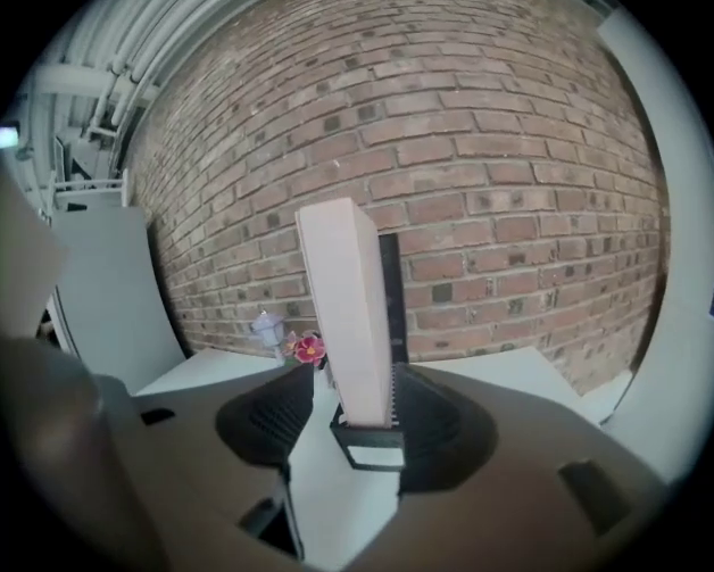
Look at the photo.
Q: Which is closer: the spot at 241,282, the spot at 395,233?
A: the spot at 395,233
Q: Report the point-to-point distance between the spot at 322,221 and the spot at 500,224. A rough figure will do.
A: 37 centimetres
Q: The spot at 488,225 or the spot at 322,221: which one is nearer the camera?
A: the spot at 322,221
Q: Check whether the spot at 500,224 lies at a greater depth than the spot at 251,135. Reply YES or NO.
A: NO
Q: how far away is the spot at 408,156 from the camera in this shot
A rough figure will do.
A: 28 centimetres
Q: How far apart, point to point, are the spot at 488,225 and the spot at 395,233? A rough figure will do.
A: 19 centimetres
